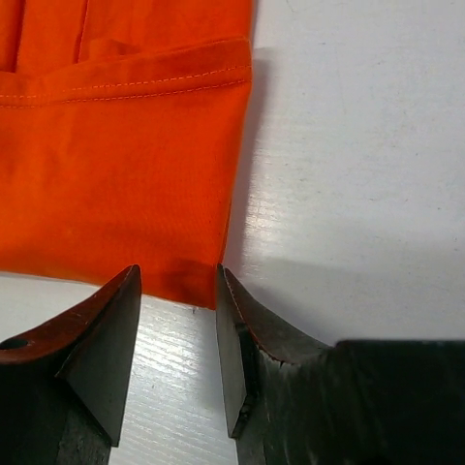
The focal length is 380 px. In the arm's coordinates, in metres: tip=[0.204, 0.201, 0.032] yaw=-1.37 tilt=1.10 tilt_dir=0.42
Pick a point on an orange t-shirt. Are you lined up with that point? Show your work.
Orange t-shirt: pixel (58, 136)
Spot straight below the gripper: (188, 279)
Gap right in the picture ≈ -0.078 m
Gap up in the picture ≈ 0.078 m
Picture right, in the arm's axes = (cos(yaw), sin(yaw)) = (cos(-1.37), sin(-1.37)) = (0.199, -0.980)
Picture up, in the arm's axes = (-sin(yaw), cos(yaw)) = (0.980, 0.199)
Move = gap right × picture right + gap up × picture up = -0.078 × (0.199, -0.980) + 0.078 × (0.980, 0.199) = (0.061, 0.092) m
New position = tip + move = (0.204, 0.201) + (0.061, 0.092) = (0.265, 0.293) m
Distance to move = √(0.061² + 0.092²) = 0.110 m
Lined up (within 0.02 m)? 0.110 ≥ 0.02, so no
